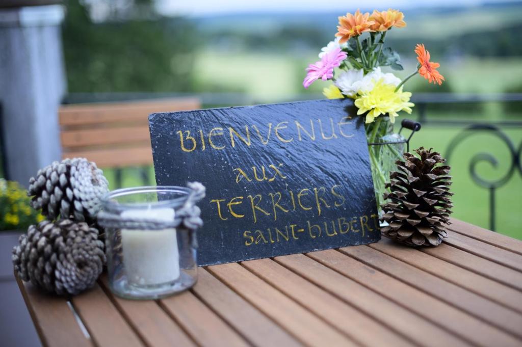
### Estimate the distance between the camera and the flower bouquet.
A: 95.7 centimetres
B: 54.1 centimetres
A: 95.7 centimetres

### Camera distance of the black slate sign?
A: 93.0 centimetres
B: 49.5 centimetres
C: 26.4 centimetres
A: 93.0 centimetres

### Determine whether the glass jar candle holder is positioned at a distance of less than 150 centimetres from the camera.
A: No
B: Yes
B: Yes

